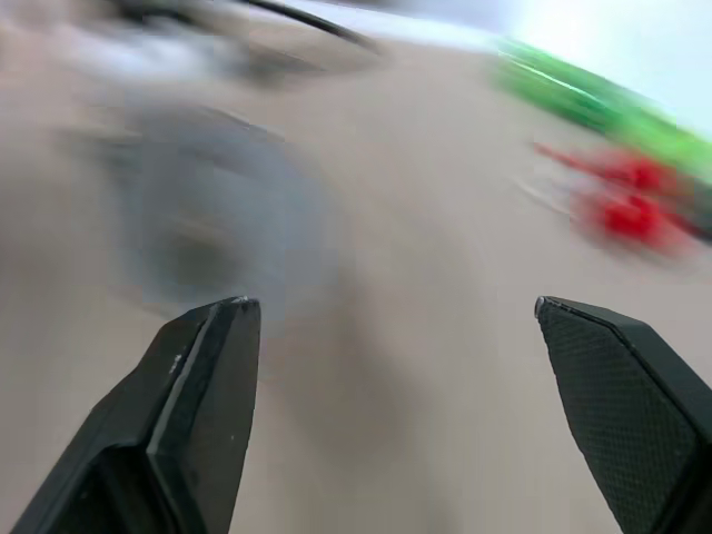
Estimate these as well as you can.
- Taking depth into account, what's the distance between the spot at (576, 94) and the spot at (557, 214)?
- About 0.282m
- From the spot at (572, 381), how far is the spot at (241, 323)?
- About 0.068m
- The spot at (241, 323): how much farther than the spot at (162, 387)?
- About 0.026m
- distance from camera to the spot at (589, 316)?
- About 0.082m
- what's the real distance the spot at (589, 316) to the spot at (162, 387)
- About 0.074m
- Camera distance of the spot at (576, 94)?
- About 0.588m
- From the camera, how far is the spot at (626, 500)?
- About 0.069m
